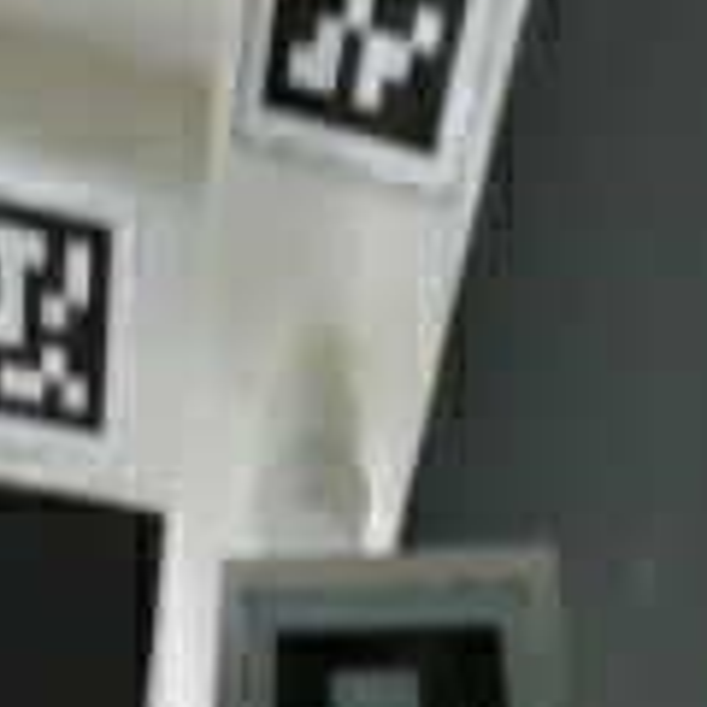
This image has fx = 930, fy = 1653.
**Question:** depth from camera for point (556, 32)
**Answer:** about 22 cm

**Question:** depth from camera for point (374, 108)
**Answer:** about 10 cm

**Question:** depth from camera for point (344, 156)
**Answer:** about 10 cm

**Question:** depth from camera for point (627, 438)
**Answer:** about 27 cm

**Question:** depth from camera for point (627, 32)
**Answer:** about 22 cm

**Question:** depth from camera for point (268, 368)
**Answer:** about 11 cm

